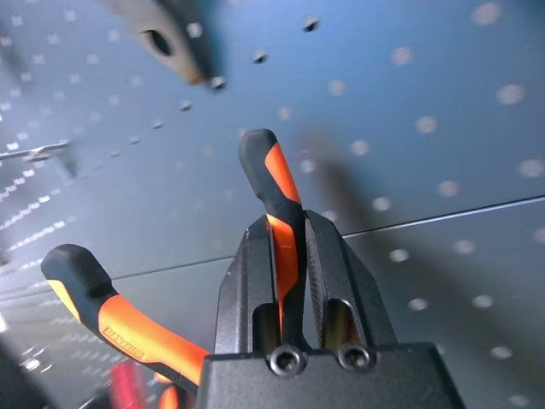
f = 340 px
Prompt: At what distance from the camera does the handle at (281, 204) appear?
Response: Looks like 0.117 m.

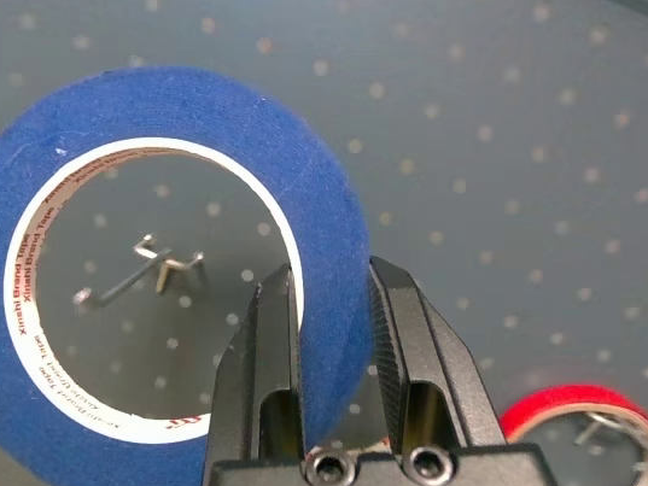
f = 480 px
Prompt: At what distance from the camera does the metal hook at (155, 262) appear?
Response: Looks like 0.247 m.

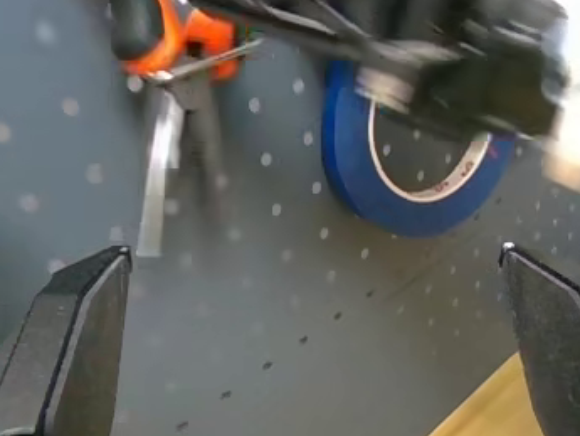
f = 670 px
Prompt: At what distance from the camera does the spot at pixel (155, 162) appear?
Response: Looks like 0.234 m.

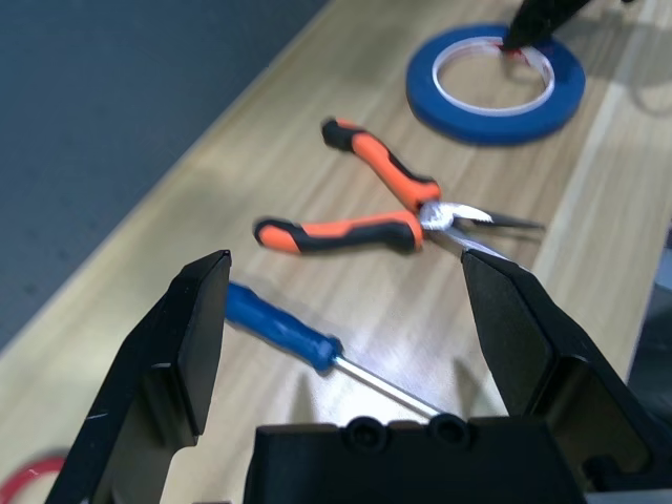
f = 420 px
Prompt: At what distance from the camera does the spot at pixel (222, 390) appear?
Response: Looks like 0.213 m.

